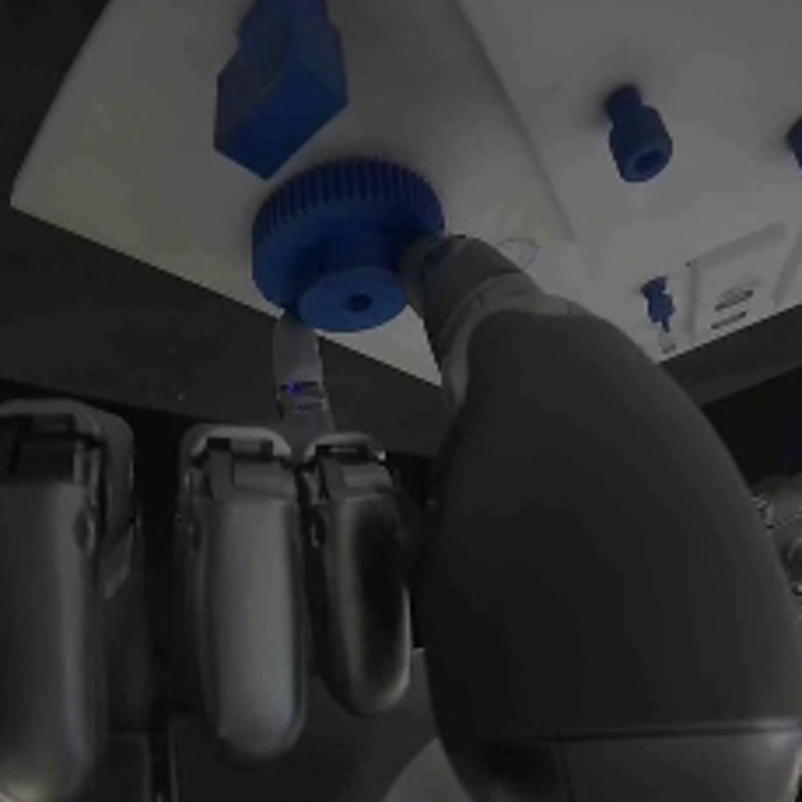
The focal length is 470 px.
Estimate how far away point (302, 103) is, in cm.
6.8
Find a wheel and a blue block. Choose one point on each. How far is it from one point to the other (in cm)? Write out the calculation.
Wheel: at (348, 236), depth ≈ 12.2 cm
Blue block: at (278, 75), depth ≈ 6.4 cm
Gap in the image plane ≈ 0.7 cm
Depth gap = 12.2 - 6.4 = 5.8 cm
Total distance = sqrt(gap in the image plane^2 + depth gap^2) = sqrt(0.7^2 + 5.8^2) = 5.8 cm
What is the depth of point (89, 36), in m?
0.07
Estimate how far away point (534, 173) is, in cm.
13.5
